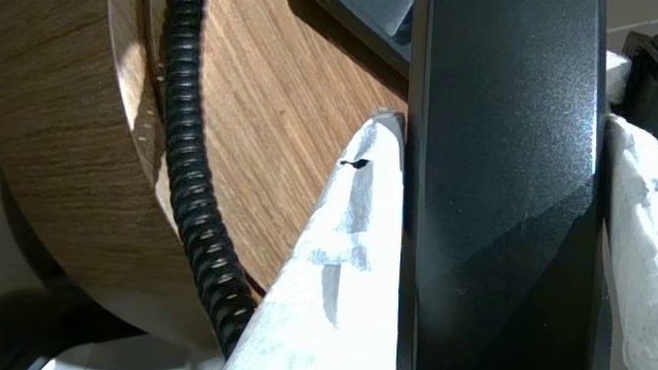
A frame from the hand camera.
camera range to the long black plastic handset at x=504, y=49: 0.097 m.
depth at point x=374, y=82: 0.376 m.
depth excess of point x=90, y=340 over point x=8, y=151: 0.217 m.
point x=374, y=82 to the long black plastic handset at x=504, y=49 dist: 0.281 m.
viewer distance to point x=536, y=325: 0.093 m.
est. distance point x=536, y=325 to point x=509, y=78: 0.038 m.
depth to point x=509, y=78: 0.097 m.
